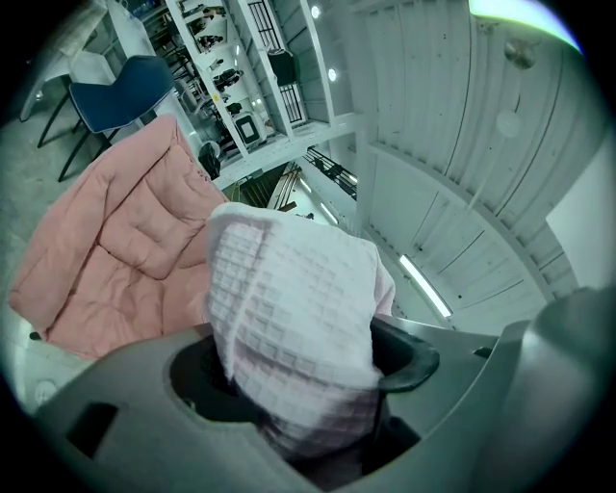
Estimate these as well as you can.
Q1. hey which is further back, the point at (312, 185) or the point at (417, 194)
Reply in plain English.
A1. My answer is the point at (312, 185).

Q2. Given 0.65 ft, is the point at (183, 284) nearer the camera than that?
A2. no

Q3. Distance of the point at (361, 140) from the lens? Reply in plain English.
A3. Approximately 6.0 ft.

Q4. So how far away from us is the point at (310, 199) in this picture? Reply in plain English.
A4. Approximately 15.3 ft.

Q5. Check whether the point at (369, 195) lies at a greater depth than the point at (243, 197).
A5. no

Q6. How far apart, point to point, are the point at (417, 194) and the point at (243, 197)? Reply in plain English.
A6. Best guess: 11.8 ft.

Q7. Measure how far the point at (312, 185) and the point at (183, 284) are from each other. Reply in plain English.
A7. ~16.4 ft

